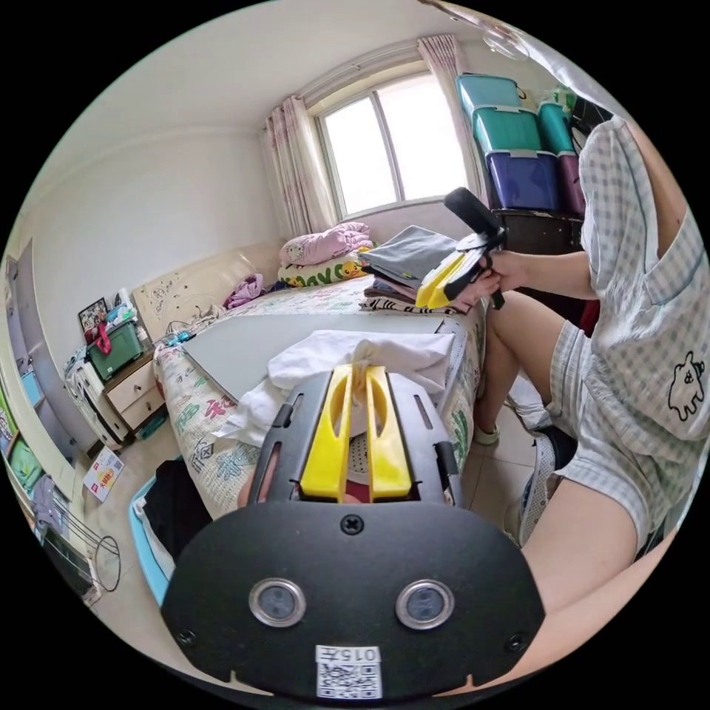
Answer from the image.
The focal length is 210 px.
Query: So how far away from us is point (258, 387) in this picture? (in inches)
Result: 17.2 in
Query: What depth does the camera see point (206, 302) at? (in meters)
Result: 1.855 m
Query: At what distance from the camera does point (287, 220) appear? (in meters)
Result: 2.233 m
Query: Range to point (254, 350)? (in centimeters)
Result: 67.9 cm
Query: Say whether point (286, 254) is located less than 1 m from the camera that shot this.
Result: no
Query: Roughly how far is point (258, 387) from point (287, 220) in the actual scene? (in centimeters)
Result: 268.7 cm
